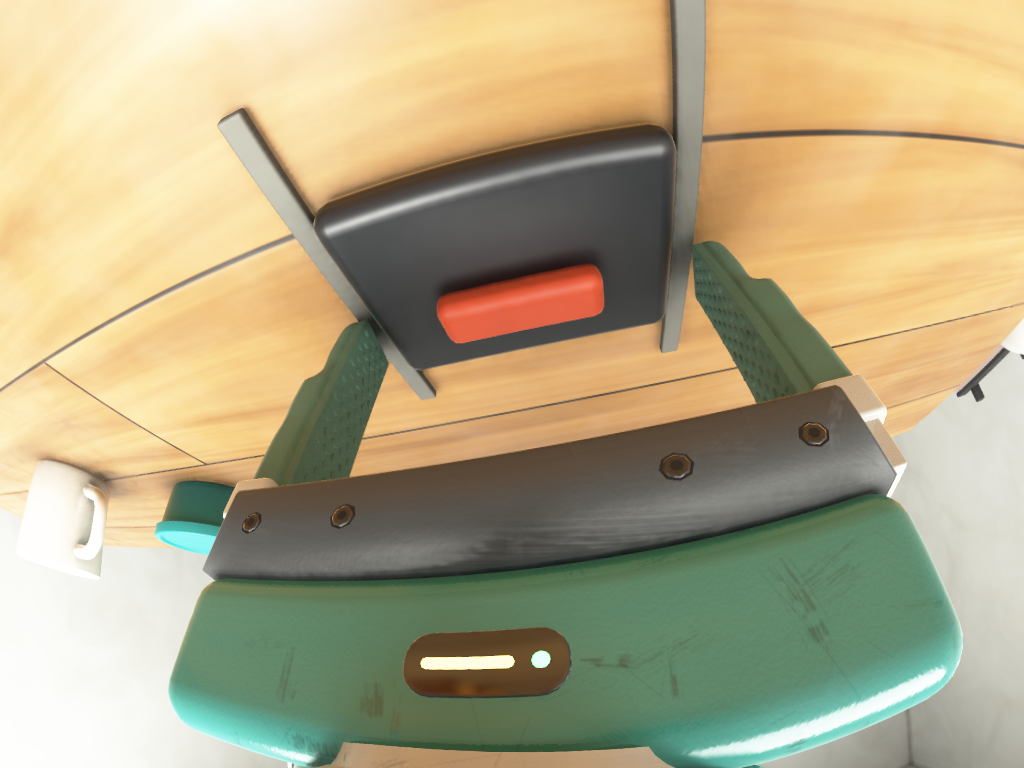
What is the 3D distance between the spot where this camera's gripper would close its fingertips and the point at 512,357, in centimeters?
4.9

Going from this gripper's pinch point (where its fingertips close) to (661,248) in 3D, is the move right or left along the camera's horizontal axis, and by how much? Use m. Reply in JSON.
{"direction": "right", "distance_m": 0.039}

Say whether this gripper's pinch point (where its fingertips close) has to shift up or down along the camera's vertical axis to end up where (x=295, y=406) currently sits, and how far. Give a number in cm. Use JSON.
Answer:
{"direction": "down", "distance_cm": 3.2}

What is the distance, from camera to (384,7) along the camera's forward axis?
74mm

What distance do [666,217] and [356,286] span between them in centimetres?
9.2

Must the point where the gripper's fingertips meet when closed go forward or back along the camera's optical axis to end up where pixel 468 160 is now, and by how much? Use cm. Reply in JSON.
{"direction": "back", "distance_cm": 4.3}

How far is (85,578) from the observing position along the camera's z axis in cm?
152.1

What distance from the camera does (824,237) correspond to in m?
0.144

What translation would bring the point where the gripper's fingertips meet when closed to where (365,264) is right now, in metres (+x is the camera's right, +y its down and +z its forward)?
(-0.047, -0.008, -0.027)

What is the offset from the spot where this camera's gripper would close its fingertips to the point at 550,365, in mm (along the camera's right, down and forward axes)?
(11, 18, 55)

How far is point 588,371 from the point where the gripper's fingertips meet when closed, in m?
0.072

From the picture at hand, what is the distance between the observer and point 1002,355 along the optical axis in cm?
95.6

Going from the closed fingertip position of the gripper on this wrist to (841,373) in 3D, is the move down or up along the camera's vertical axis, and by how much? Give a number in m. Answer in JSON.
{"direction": "down", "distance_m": 0.024}

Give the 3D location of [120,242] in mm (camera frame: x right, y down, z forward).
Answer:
(-131, -47, 110)

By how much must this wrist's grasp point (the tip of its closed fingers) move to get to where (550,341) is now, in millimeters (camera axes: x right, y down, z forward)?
(8, 11, 15)

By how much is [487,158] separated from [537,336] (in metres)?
0.070

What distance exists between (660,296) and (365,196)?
9.9 centimetres

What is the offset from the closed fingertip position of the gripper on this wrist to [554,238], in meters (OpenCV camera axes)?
(0.006, -0.014, -0.028)

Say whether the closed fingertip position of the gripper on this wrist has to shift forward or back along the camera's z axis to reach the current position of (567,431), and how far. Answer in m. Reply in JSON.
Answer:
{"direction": "forward", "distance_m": 0.119}

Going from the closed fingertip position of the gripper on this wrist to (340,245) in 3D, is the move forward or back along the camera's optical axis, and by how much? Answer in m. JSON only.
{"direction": "back", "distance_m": 0.035}
